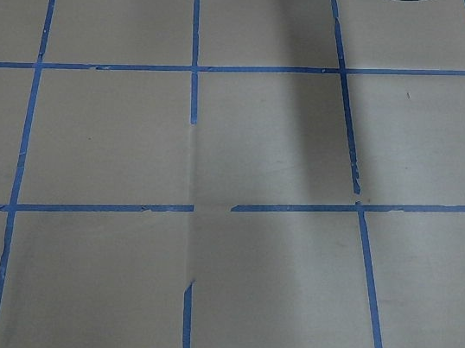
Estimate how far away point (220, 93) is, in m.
0.95
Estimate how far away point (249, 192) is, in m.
0.87
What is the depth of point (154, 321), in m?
0.77
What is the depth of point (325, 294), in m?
0.80
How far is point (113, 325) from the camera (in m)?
0.77
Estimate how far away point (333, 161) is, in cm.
90.1
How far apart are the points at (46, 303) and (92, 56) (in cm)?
39.3
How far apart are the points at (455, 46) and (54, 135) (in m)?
0.67
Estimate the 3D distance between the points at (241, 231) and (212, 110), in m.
0.20
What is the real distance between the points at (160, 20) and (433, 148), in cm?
48.8
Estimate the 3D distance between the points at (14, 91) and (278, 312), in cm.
52.0
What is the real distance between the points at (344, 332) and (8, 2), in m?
0.76
